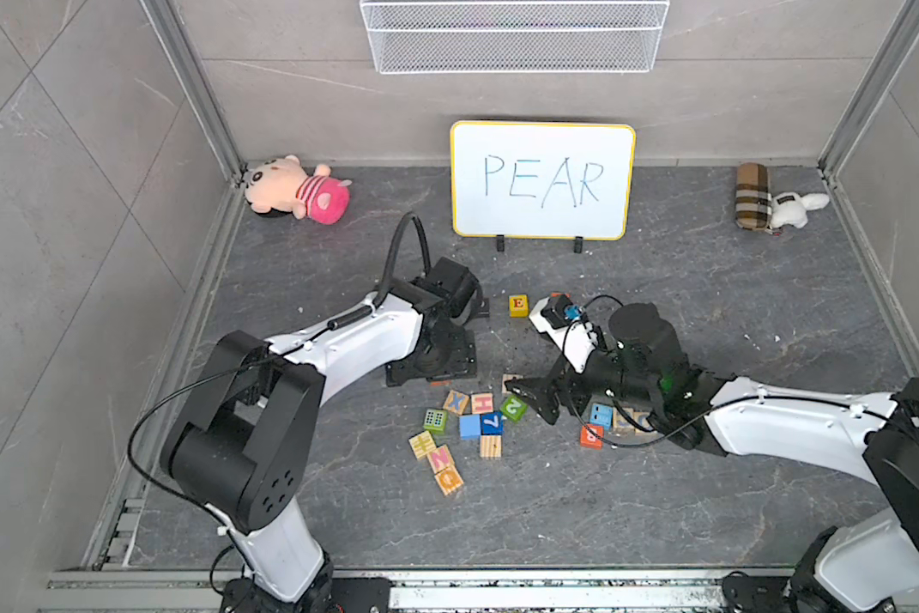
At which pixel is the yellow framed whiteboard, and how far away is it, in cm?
(548, 179), 105.0 cm
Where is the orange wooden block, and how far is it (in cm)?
(449, 480), 84.2 cm
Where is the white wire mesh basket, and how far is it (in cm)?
(411, 26), 95.6 cm
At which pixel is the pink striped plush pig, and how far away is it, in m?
(275, 186), 1.107 m
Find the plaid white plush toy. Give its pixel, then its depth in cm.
(756, 209), 111.9 cm
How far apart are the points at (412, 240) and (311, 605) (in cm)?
59.2
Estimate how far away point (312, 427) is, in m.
0.494
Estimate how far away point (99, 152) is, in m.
0.849
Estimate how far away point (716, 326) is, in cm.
101.0
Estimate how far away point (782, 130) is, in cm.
121.6
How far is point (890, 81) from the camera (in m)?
1.091
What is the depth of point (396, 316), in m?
0.634
